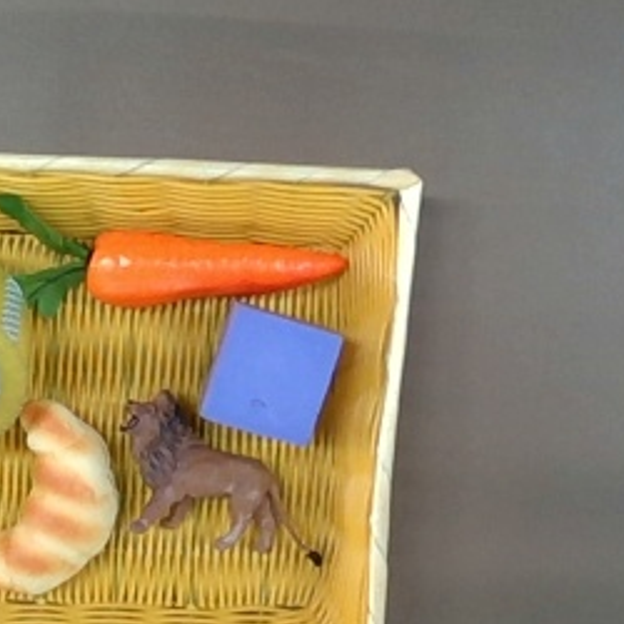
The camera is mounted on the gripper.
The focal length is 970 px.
1. From the camera's view, to catch the purple block at pixel <273, 368> before it topples sideways into the carrot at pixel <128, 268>, put the support on its right or left side?
left
2. If the robot pushed the carrot sideways toward the purple block at pixel <273, 368>, would it push to the left or right, as seen by the camera?
right
3. Scrolling through this picture from its upper end, which of the carrot or the purple block at pixel <273, 368> do you come across first?
the carrot
